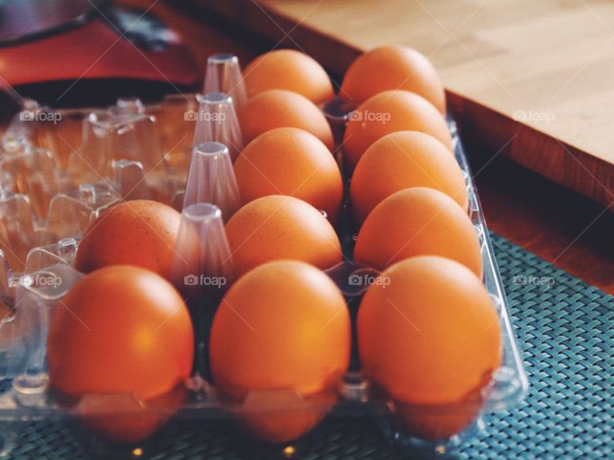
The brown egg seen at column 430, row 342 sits 55.0 centimetres from the camera.
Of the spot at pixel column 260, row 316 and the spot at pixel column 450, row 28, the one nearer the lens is the spot at pixel column 260, row 316.
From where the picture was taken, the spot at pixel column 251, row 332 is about 55.5 centimetres away.
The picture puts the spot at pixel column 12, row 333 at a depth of 58.9 centimetres.
